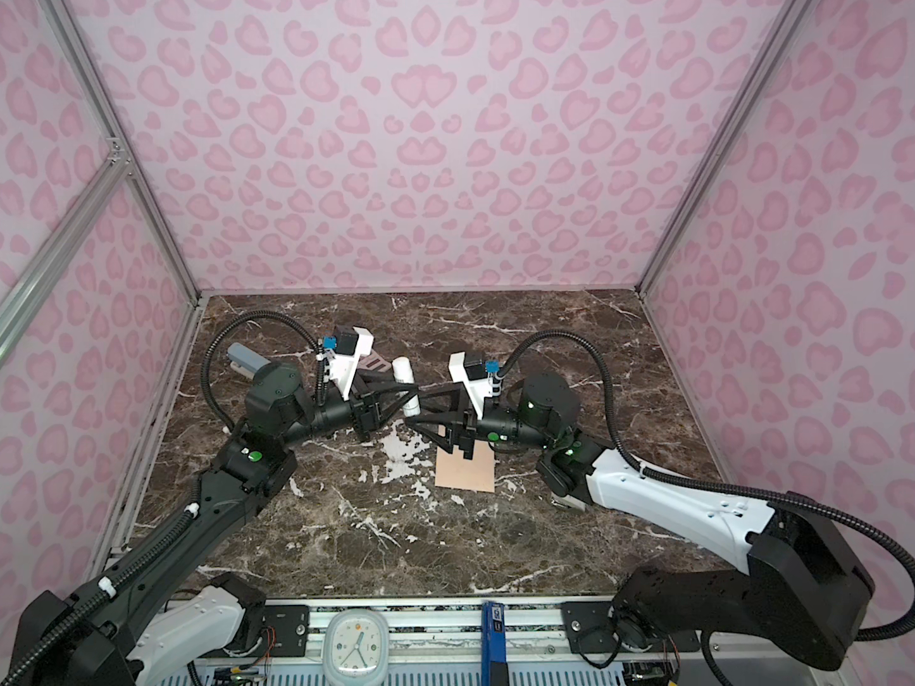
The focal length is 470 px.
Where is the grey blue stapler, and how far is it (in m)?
(245, 361), 1.030 m
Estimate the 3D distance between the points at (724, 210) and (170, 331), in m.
1.29
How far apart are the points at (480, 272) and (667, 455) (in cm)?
59.0
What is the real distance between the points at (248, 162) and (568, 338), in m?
0.78
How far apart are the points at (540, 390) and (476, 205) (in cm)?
60.7
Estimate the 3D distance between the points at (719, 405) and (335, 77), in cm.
102.9
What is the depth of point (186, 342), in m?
1.16
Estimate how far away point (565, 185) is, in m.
1.04
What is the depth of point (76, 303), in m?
0.85
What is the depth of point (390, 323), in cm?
116.8
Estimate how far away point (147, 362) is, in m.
1.07
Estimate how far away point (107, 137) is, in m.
0.91
